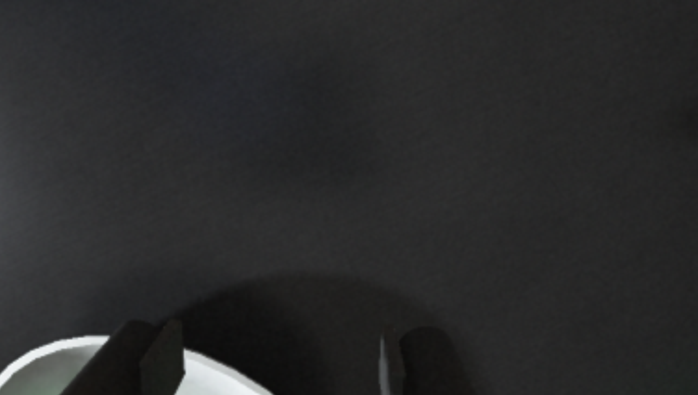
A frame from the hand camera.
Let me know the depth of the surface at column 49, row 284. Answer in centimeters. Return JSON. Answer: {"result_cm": 21.4}
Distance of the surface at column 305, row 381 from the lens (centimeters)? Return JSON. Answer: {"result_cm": 22.7}
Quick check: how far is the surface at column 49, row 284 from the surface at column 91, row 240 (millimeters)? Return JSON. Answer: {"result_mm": 29}
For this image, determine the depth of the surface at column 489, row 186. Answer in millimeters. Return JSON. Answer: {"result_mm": 214}
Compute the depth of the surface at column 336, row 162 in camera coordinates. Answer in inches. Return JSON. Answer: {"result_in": 8.3}
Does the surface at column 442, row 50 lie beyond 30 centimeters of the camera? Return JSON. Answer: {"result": false}
